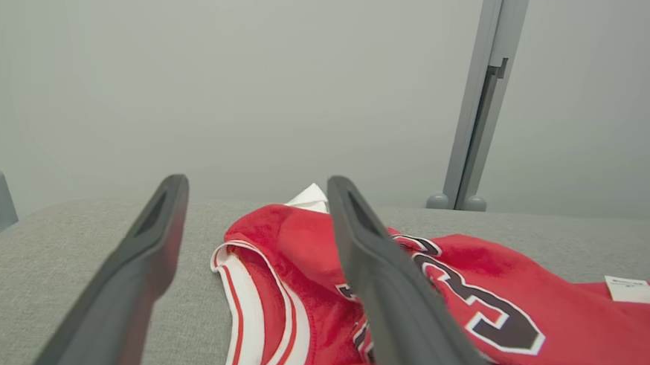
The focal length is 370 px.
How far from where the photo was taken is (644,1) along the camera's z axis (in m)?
0.604

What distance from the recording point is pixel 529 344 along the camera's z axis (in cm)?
19.1

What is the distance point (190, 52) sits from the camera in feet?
1.996

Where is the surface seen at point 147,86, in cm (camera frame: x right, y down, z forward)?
(-33.0, -17.9, 63.3)

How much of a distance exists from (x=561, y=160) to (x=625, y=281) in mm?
492

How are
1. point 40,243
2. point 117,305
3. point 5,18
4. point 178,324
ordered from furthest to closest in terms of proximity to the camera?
point 5,18, point 40,243, point 178,324, point 117,305

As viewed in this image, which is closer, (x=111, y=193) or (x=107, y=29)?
(x=107, y=29)

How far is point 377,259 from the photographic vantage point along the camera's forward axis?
0.263ft

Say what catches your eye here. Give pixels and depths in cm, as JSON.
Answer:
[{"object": "garment", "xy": [500, 335], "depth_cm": 19.2}]

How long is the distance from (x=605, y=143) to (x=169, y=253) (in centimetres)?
83.0

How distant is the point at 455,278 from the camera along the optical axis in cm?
22.6

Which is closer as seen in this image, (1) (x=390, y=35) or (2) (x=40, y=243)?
(2) (x=40, y=243)

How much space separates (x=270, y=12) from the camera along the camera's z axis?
1.924 ft

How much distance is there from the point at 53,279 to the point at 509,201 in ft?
2.477

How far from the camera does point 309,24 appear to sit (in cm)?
59.8

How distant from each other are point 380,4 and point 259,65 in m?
0.221

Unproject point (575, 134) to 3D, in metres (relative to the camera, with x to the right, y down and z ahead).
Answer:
(0.438, -0.087, 0.702)

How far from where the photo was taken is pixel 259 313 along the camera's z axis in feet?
0.879
